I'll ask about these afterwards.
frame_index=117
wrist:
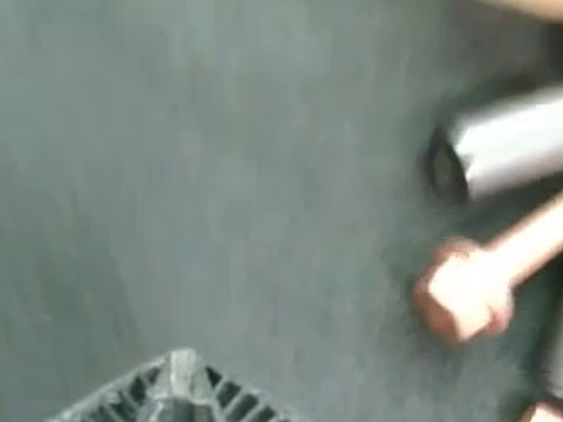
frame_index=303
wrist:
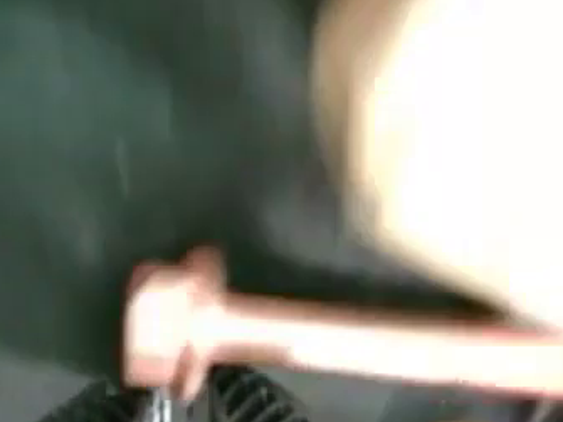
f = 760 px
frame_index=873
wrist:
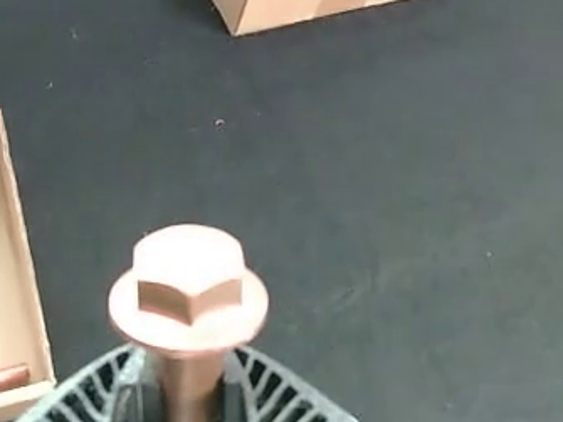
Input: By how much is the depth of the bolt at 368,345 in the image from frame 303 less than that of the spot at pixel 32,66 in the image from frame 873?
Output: 338 mm
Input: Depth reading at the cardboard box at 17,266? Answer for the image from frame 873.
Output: Approximately 390 mm
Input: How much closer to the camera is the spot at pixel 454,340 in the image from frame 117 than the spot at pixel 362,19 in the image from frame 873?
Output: 394 mm
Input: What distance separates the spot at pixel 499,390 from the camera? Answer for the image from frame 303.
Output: Approximately 131 mm
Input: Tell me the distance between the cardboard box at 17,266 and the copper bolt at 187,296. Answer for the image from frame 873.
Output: Approximately 308 mm
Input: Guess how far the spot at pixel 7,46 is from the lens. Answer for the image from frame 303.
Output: Approximately 103 mm
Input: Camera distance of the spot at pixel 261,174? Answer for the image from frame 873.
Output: Approximately 461 mm
